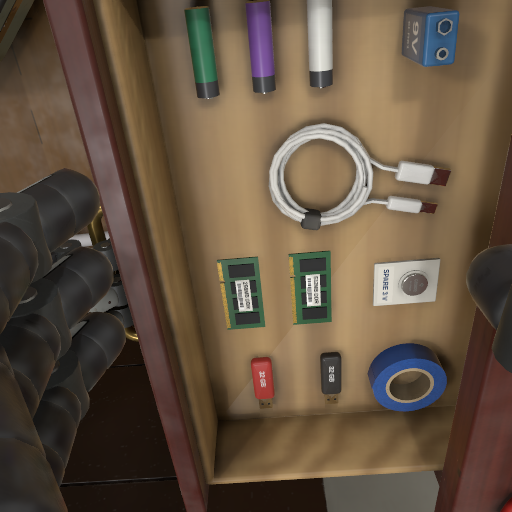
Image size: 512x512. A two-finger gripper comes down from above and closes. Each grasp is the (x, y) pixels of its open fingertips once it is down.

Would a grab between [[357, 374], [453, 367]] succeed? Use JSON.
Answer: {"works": true}

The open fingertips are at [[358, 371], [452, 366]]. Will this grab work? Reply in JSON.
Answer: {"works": true}

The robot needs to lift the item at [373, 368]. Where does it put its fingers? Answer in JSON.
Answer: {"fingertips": [[359, 387], [452, 358]]}

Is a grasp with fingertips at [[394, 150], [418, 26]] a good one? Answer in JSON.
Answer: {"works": false, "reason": "finger_hits_object"}

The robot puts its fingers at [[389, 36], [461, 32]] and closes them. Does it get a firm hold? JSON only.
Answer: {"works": true}

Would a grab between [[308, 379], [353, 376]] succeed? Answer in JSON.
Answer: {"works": true}

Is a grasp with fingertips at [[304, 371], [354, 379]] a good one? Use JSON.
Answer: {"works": true}

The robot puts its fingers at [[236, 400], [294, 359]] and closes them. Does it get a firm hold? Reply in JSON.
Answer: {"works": false, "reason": "blocked"}

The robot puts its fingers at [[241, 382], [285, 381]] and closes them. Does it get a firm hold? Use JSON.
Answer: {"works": true}

